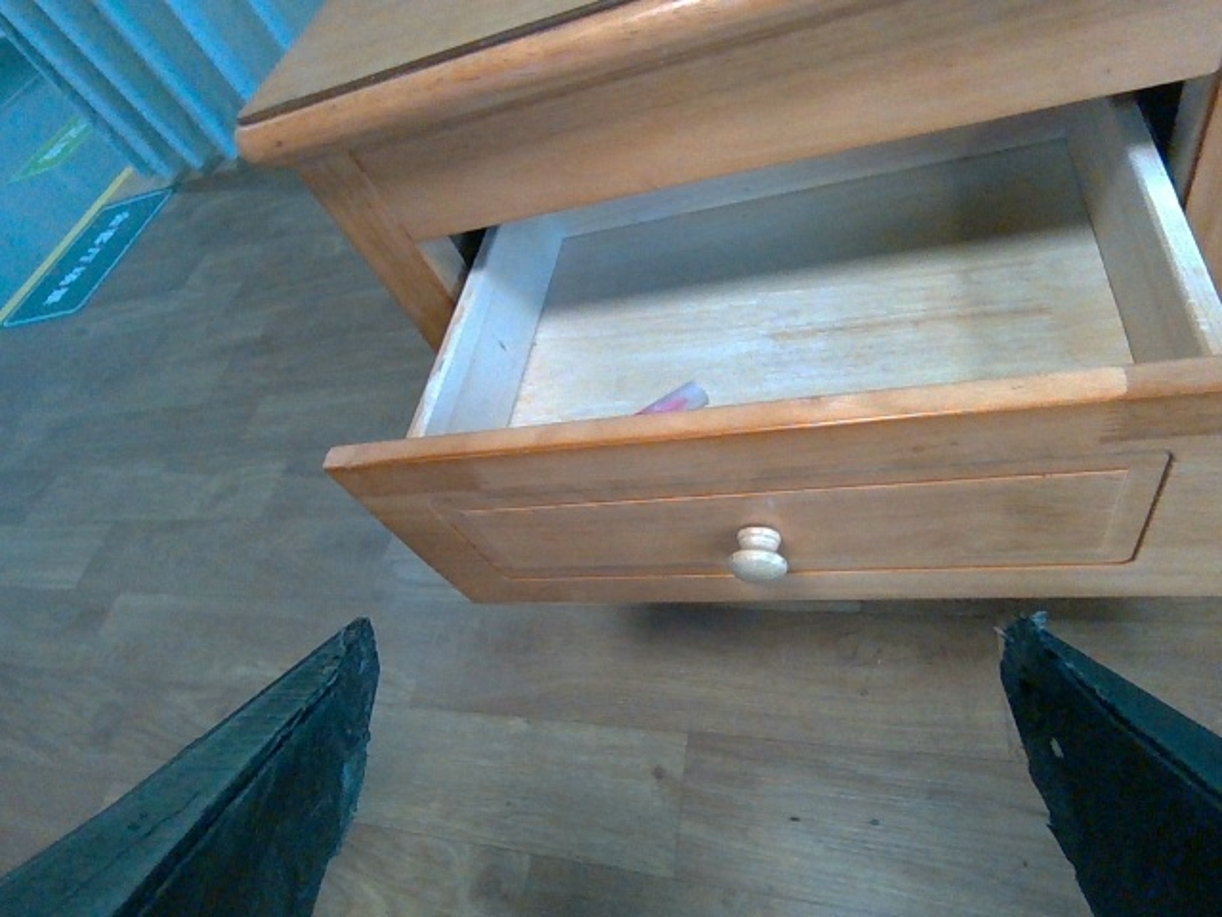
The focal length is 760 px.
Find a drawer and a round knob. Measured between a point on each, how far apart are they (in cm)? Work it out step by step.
Drawer: pixel (948, 339), depth ≈ 39.4 cm
Round knob: pixel (757, 562), depth ≈ 31.3 cm
Difference in the image plane ≈ 15.7 cm
Depth difference = 39.4 - 31.3 = 8.1 cm
Distance = √(difference in the image plane² + depth difference²) = √(15.7² + 8.1²) = 17.7 cm
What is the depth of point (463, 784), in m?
0.675
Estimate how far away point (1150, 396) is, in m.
0.229
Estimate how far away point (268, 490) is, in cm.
101.1
